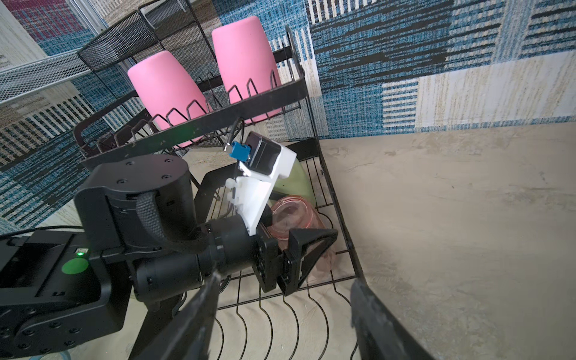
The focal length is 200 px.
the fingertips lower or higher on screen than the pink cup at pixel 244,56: Lower.
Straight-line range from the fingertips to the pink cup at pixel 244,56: 9.3 in.
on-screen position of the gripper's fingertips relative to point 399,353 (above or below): Above.
